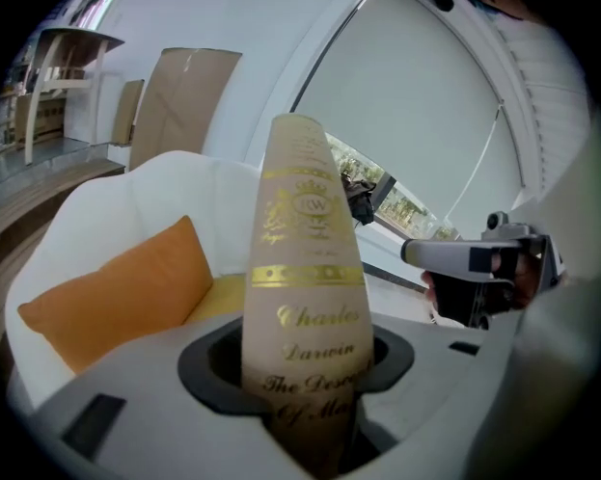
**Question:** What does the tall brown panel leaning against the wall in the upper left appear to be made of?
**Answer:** It appears to be made of cardboard.

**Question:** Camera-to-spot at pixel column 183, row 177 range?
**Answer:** 32.3 centimetres

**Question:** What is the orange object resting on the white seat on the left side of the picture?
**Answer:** It is a cushion.

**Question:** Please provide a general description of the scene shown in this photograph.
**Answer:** The wide-angle view shows a bright room in which a tan object with gold decoration and the words "Charles Darwin" stands between the dark jaws of a gripper. Behind it are a white seat with an orange cushion, some cardboard leaning against the wall and a window with a pale blind. On the right, a hand is holding a black-and-silver device.

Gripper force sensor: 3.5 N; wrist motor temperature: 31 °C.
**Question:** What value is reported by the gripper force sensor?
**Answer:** 3.5 N

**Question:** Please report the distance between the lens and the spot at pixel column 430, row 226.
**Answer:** 152.1 centimetres

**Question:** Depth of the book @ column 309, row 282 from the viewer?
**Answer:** 5.3 centimetres

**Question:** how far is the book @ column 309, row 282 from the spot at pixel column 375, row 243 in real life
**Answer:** 121.4 centimetres

